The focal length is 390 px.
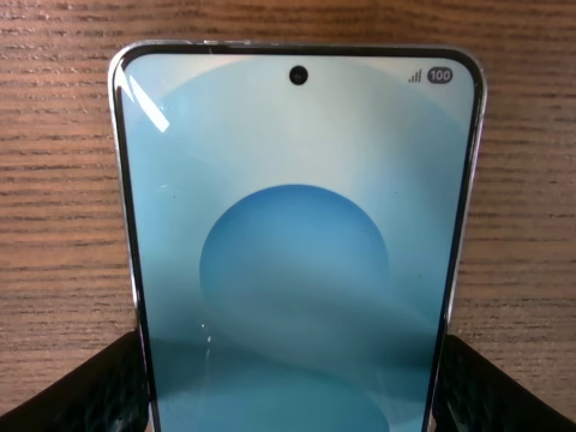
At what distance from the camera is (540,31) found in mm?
78

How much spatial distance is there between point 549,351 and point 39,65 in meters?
0.14

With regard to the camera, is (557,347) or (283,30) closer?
(283,30)

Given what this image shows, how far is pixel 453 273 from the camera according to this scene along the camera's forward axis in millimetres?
82

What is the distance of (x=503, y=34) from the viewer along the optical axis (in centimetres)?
7.8

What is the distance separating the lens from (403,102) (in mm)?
70

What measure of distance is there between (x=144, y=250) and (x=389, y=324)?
0.176 ft

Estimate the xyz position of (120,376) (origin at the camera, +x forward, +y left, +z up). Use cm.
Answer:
(7.7, 3.3, -3.2)

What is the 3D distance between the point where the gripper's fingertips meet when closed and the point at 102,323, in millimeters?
47

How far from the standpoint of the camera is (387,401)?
0.296ft

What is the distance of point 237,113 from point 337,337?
51 millimetres

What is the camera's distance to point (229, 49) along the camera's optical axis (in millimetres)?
67

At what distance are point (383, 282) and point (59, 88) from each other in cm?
7.7

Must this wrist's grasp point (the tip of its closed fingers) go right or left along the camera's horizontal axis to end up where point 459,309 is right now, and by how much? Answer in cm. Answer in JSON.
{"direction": "right", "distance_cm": 4.3}

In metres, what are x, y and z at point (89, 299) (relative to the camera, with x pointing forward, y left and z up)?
(0.094, 0.048, -0.020)

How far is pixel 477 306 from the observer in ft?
0.32

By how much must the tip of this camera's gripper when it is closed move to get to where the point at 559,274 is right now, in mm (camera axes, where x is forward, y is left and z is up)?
(0, -68, 19)

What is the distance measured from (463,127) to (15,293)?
0.11 metres

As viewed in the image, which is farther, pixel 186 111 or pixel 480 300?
pixel 480 300

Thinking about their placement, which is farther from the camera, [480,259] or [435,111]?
[480,259]

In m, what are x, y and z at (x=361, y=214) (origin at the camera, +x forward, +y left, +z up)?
(0.076, -0.015, 0.000)

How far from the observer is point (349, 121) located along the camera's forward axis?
71 millimetres

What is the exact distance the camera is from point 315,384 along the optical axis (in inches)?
3.47
